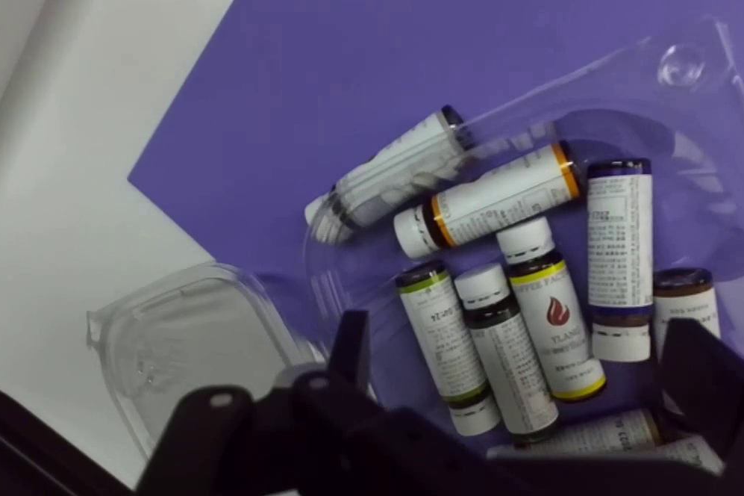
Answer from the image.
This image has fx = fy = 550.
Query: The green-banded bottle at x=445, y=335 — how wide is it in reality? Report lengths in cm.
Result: 2.2 centimetres
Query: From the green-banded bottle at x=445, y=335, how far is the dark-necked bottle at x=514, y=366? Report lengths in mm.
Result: 32 millimetres
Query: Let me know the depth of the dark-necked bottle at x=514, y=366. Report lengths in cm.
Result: 23.2 centimetres
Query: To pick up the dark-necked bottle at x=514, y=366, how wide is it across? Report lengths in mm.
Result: 23 millimetres
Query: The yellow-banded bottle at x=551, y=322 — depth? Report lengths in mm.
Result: 224 millimetres
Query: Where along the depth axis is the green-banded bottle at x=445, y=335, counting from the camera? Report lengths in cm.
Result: 23.7 centimetres
